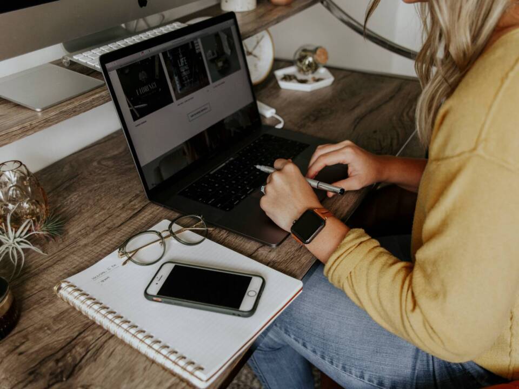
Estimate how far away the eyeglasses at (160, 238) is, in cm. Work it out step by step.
Edge pixels: (119, 257), (204, 219)
Actual size ≈ 17.1 cm
Size in the image = sqrt((204 - 119)^2 + (257 - 219)^2) = 93 px
Focal length ≈ 420 px
Distance from the camera = focal length * actual size / size in the image = 420 * 17.1 / 93 = 77.2 cm
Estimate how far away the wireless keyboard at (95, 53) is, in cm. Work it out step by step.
Edge pixels: (64, 63), (186, 24)
Actual size ≈ 28.2 cm
Size in the image = sqrt((186 - 64)^2 + (63 - 24)^2) = 128 px
Distance from the camera = focal length * actual size / size in the image = 420 * 28.2 / 128 = 92.5 cm
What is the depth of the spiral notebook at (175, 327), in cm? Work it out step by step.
Edge pixels: (55, 289), (301, 283)
Actual size ≈ 36.5 cm
Size in the image = sqrt((301 - 55)^2 + (289 - 283)^2) = 246 px
Distance from the camera = focal length * actual size / size in the image = 420 * 36.5 / 246 = 62.3 cm
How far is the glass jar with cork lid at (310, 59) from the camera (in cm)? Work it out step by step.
Edge pixels: (293, 59), (328, 59)
Actual size ≈ 11.8 cm
Size in the image = 328 - 293 = 35 px
Distance from the camera = focal length * actual size / size in the image = 420 * 11.8 / 35 = 141.6 cm
